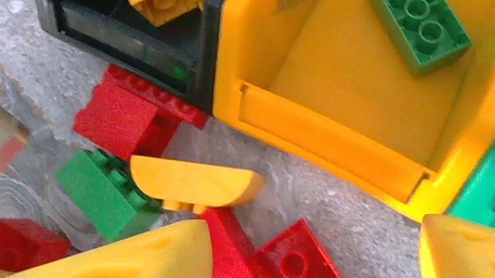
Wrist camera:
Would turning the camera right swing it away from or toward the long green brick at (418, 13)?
toward

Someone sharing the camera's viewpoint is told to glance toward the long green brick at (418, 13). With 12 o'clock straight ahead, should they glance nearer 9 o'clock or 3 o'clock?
3 o'clock

